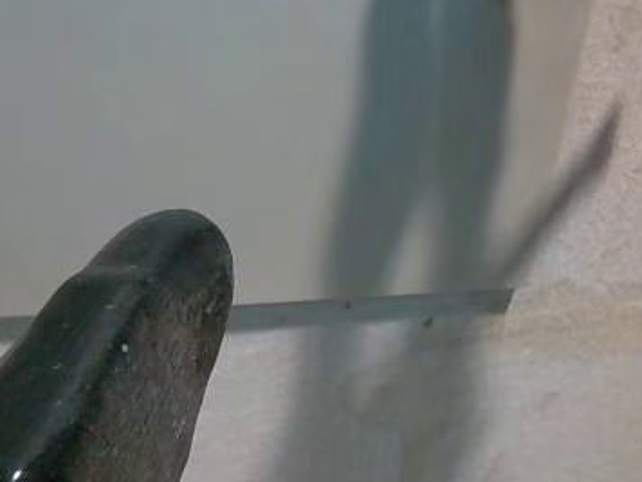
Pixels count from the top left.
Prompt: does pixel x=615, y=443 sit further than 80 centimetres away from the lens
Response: No

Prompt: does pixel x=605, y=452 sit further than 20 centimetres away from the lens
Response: Yes

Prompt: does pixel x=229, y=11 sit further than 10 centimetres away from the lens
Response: Yes

